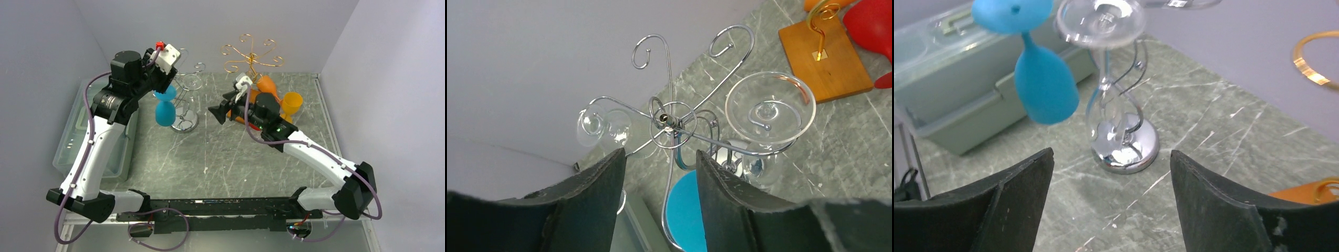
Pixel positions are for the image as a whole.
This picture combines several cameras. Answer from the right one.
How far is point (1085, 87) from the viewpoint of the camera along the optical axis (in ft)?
2.065

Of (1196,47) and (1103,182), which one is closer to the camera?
(1103,182)

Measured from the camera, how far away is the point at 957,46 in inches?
16.58

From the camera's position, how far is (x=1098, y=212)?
1.418 ft

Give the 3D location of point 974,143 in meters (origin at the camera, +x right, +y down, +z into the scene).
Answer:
(-0.321, 0.040, 0.531)

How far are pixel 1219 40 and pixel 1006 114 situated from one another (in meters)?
0.536

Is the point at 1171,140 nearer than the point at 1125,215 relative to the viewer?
No

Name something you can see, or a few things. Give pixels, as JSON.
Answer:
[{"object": "blue wine glass", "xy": [1045, 85]}]

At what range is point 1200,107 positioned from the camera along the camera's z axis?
55.7 cm

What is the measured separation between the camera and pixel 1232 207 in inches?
2.49

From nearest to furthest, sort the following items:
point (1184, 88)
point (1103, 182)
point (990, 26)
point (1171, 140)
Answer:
1. point (990, 26)
2. point (1103, 182)
3. point (1171, 140)
4. point (1184, 88)

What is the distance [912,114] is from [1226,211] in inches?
21.02

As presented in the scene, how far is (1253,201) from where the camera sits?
6.8 cm

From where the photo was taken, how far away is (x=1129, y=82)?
24.69 inches

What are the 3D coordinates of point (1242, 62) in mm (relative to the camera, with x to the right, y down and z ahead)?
(302, -151, 550)

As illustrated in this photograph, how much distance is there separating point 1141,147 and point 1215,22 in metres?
0.353

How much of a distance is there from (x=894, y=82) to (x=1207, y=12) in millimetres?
641

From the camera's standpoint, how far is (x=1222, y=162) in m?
0.469
